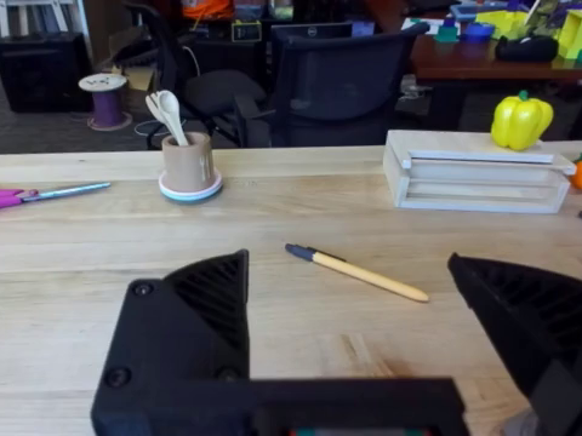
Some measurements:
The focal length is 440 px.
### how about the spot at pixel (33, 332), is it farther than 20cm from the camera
Yes

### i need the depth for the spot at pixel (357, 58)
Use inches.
54.7in

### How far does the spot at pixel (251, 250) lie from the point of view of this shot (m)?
0.451m

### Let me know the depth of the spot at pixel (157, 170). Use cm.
57.8cm

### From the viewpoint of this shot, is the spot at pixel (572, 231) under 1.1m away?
Yes

